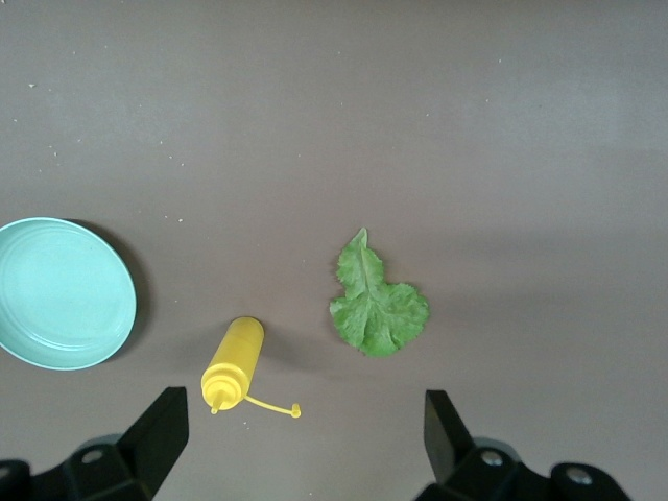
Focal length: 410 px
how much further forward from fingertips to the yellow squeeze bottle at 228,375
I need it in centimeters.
21.1 cm
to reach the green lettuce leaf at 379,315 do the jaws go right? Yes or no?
yes
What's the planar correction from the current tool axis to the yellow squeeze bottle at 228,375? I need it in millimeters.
left: 90 mm; down: 82 mm
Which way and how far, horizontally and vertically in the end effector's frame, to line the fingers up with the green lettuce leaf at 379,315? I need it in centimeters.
right: 7.0 cm; down: 6.5 cm
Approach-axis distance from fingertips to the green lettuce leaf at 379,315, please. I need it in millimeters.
356 mm
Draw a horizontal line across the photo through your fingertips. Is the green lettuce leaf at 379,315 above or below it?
above
